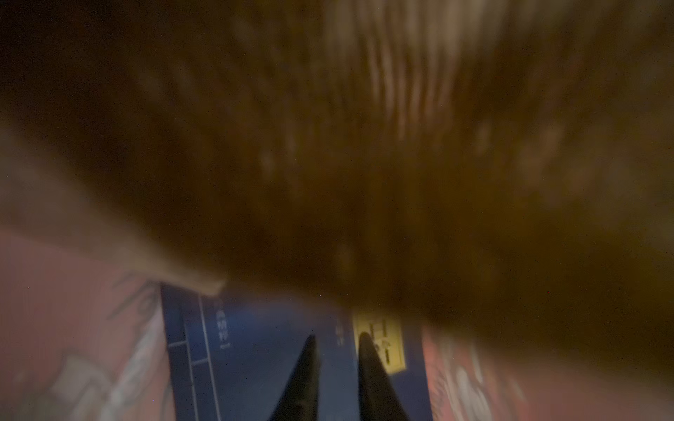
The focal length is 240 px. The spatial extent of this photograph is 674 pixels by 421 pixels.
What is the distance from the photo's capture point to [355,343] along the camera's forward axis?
0.155 meters

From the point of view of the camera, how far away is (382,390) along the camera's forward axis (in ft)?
0.214

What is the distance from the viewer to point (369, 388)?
0.066 m

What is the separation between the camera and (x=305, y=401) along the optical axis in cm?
6.4

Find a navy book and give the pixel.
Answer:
(263, 346)
